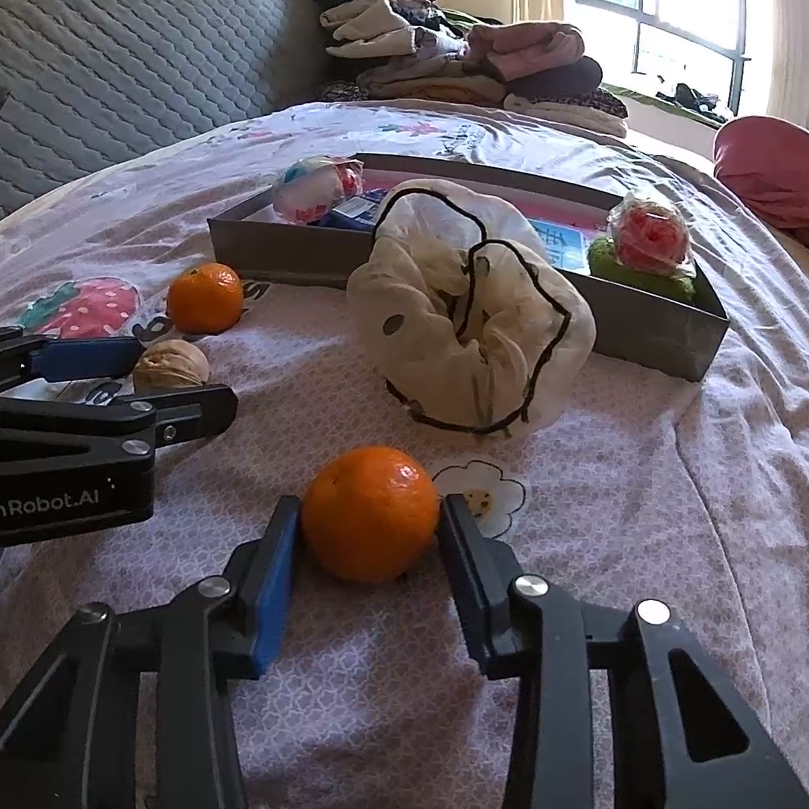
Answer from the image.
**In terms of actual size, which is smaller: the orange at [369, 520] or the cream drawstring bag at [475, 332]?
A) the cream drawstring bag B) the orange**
B

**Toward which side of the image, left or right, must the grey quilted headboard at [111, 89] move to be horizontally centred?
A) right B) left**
A

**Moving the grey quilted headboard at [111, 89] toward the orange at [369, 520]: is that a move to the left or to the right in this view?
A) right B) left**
A

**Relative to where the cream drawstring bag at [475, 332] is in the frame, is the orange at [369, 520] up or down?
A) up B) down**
B

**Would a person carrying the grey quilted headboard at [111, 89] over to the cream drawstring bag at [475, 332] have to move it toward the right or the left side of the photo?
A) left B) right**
B

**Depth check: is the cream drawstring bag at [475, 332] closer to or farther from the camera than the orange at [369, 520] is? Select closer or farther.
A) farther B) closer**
A

